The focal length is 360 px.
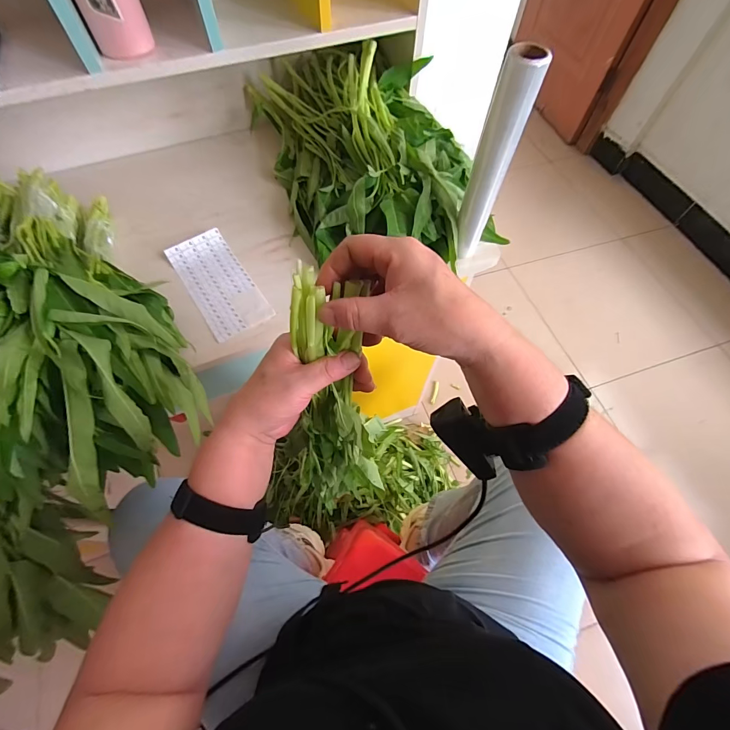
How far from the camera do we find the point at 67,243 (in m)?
0.43

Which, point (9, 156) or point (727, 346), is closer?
point (9, 156)

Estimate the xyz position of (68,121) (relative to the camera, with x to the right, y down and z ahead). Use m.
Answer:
(-0.490, -0.402, 0.595)

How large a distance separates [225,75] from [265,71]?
2.74 inches

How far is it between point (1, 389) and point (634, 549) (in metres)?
0.52

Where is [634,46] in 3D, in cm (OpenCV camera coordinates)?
(113.5, -134.2, 151.5)

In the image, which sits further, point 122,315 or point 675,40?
point 675,40

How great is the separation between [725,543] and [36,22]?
8.612 feet

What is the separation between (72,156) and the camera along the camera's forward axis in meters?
0.63

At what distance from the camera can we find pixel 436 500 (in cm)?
82.5

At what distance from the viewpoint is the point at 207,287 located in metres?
0.53

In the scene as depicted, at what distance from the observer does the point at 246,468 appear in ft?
0.99

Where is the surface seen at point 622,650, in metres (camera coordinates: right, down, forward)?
(0.172, 0.190, 0.241)

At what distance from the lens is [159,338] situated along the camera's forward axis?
41.7 centimetres

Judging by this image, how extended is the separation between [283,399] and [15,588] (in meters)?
0.42

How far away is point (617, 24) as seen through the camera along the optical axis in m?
1.52

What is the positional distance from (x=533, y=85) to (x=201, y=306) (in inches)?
18.48

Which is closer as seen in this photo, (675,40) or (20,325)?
(20,325)

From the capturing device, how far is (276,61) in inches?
24.61

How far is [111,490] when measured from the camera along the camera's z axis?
58.1 centimetres

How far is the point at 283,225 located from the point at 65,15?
31.1 centimetres

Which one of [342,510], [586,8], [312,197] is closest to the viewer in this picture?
[312,197]

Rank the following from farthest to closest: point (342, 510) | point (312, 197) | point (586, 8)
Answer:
point (586, 8)
point (342, 510)
point (312, 197)
